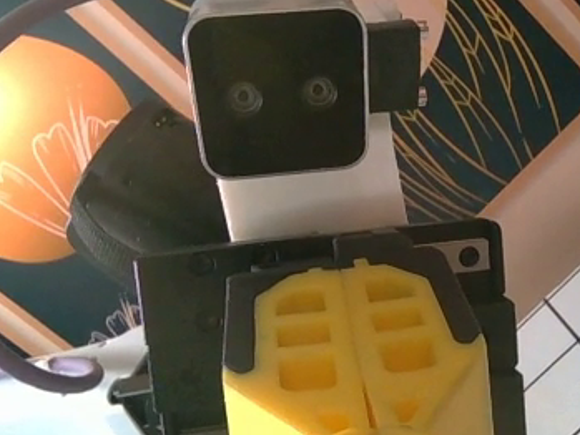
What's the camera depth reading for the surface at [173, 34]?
about 28.7 inches
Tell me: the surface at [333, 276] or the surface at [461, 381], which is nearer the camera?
the surface at [461, 381]
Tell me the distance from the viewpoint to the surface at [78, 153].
about 30.2 inches
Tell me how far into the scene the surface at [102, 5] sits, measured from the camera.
about 28.5 inches
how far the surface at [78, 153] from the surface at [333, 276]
about 26.3 inches
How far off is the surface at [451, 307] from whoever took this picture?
about 5.3 inches
